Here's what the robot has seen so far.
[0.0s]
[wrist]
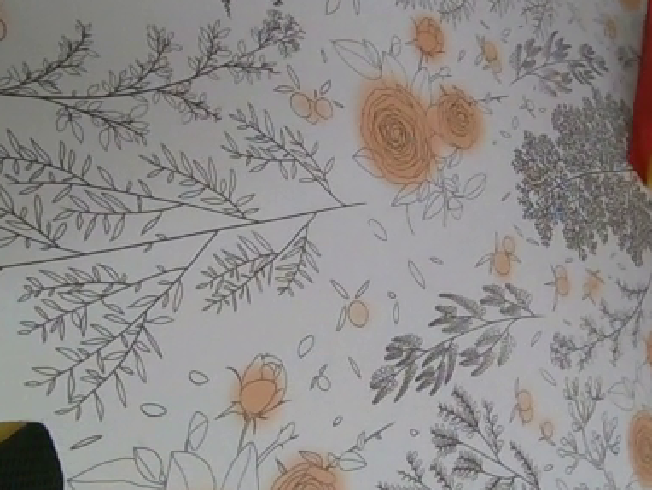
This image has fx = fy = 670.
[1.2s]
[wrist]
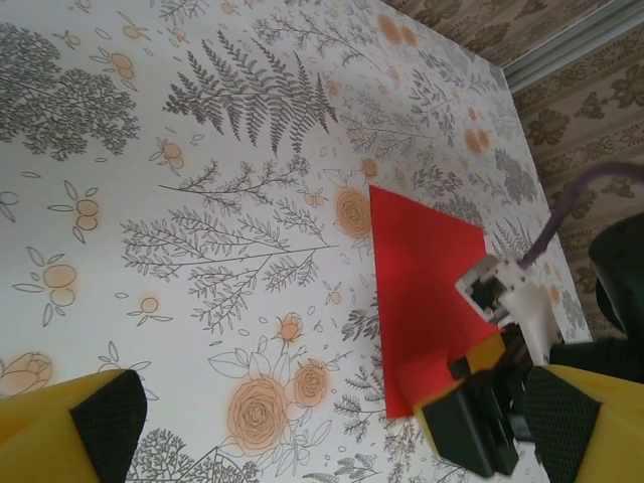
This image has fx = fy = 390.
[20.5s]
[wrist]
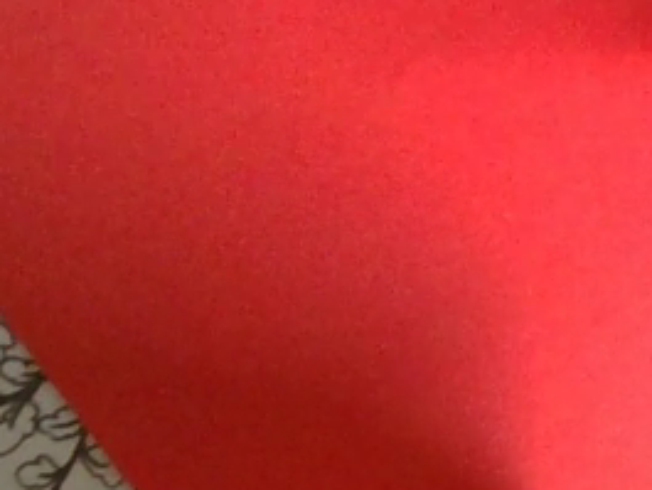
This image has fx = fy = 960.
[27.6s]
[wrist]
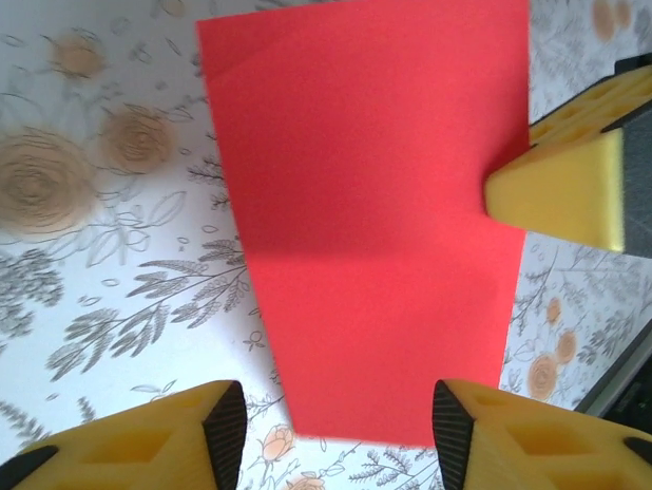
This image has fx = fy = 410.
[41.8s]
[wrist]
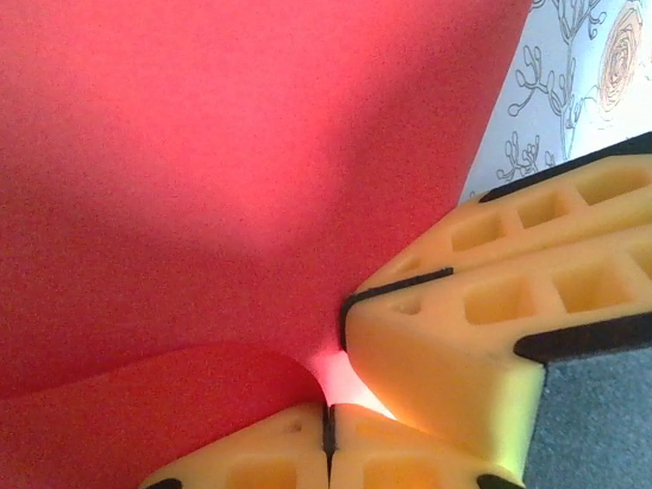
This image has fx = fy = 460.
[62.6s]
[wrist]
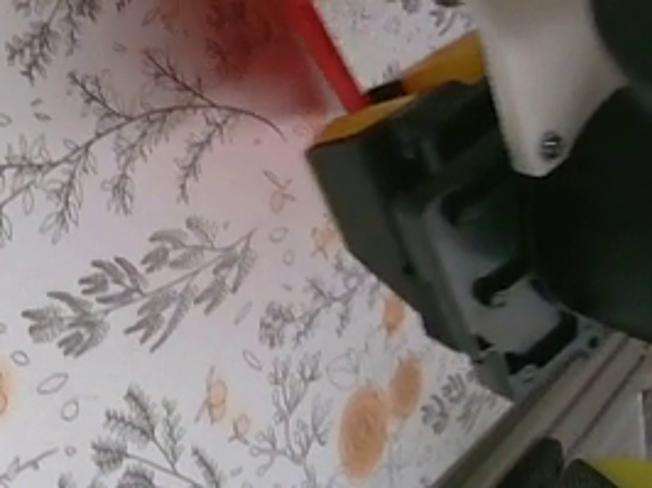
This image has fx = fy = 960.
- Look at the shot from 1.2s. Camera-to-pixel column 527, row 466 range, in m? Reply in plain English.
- I'd say 0.398 meters.
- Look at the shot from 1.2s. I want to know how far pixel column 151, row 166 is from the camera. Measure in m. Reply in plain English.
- About 0.227 meters.
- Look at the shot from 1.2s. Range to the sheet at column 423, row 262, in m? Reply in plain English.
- Roughly 0.377 meters from the viewpoint.
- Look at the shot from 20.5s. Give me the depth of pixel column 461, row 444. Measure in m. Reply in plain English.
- Estimated at 0.088 meters.
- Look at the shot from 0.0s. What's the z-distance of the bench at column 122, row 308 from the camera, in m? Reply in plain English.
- I'd say 0.187 meters.
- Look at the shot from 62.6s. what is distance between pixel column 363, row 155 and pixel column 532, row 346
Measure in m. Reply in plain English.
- Approximately 0.058 meters.
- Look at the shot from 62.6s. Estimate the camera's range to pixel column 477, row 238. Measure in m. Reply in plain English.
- 0.210 meters or so.
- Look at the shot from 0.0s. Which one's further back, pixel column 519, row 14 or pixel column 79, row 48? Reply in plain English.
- That's pixel column 519, row 14.
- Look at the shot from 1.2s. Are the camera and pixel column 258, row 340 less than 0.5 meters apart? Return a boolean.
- True
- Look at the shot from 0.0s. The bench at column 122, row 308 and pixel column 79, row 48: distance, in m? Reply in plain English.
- Around 0.075 meters, point to point.
